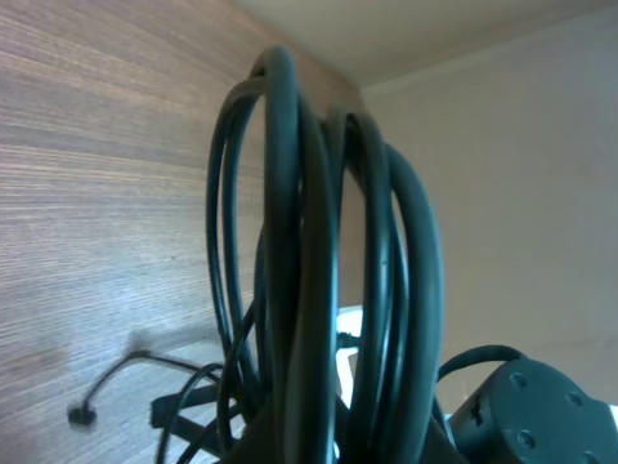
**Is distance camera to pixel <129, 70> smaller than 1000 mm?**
yes

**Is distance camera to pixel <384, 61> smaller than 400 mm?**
no

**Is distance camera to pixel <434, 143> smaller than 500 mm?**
no

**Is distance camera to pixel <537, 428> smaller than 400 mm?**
yes

